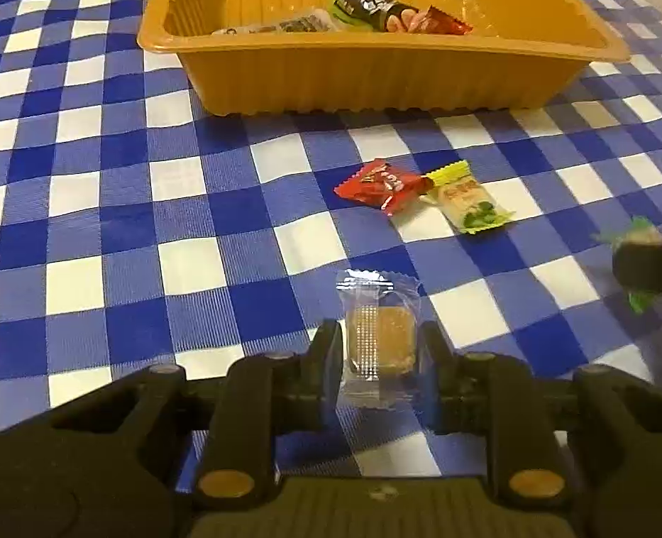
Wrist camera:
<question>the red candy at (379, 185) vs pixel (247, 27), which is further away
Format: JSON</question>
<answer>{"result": "pixel (247, 27)"}</answer>
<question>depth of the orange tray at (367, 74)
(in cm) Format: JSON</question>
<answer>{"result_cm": 26.2}</answer>
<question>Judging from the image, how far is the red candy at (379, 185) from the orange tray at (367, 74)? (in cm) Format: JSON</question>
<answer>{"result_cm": 6.3}</answer>
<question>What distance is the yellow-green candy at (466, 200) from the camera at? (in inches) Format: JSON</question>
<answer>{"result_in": 9.7}</answer>
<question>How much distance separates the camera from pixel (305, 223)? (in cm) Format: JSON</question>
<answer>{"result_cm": 24.7}</answer>
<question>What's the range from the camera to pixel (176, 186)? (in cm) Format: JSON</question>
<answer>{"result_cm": 25.5}</answer>
